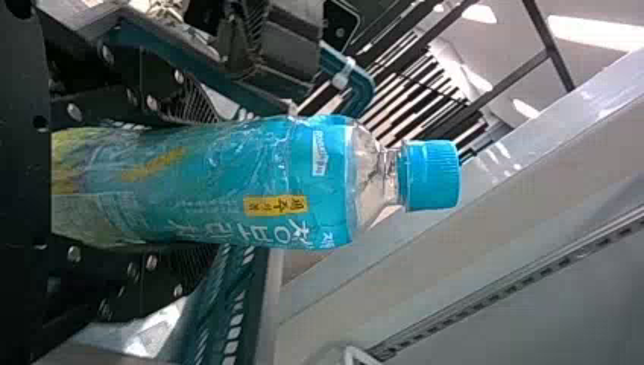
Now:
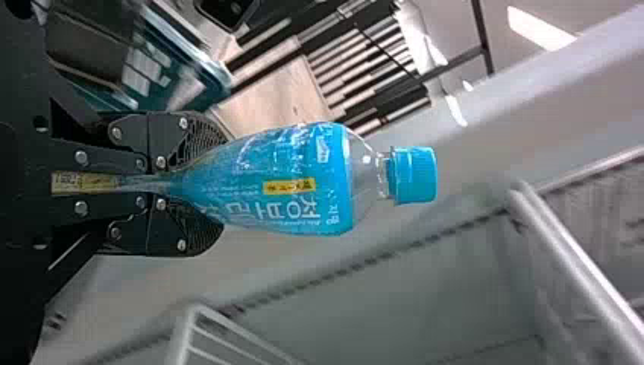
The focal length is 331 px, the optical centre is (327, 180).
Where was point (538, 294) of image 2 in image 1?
out of view
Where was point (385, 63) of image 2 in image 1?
[428, 98]
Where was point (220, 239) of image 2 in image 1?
[374, 267]
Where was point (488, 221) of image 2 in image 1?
out of view
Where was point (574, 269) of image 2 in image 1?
out of view
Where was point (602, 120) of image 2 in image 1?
out of view
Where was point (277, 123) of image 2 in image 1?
hidden
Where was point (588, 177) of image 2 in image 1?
out of view
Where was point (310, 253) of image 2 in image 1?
[470, 271]
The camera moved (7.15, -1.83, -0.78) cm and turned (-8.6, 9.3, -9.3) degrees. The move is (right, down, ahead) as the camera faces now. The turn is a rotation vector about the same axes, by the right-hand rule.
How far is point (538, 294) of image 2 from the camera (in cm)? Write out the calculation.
Same point in image 1: out of view, so can't triangulate
Depth by eye ≈ 32.4 cm
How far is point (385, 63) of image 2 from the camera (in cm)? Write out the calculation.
Same point in image 1: (428, 98)
Lens distortion: small
Corrected for the turn = (428, 98) rotated by (8.6, -9.3, 9.3) degrees = (391, 61)
Disparity in x = 391 - 385 = 6 px, too small to triangulate
Depth by eye ≈ 342.5 cm
